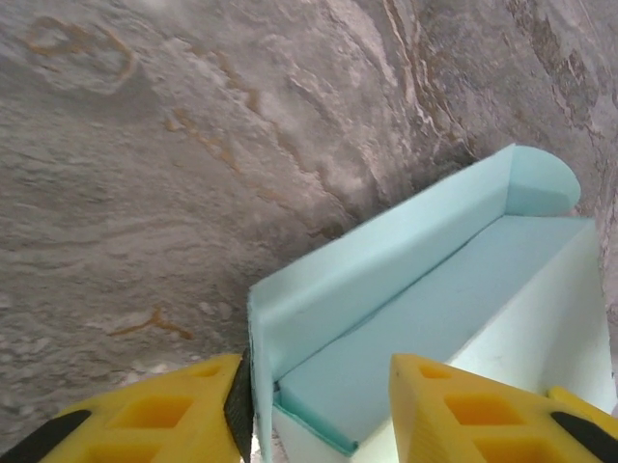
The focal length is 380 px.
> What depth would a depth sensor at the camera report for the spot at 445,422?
60 millimeters
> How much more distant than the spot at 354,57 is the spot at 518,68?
65 millimeters
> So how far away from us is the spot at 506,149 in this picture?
180 millimeters
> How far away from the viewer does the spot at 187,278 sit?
105 millimeters
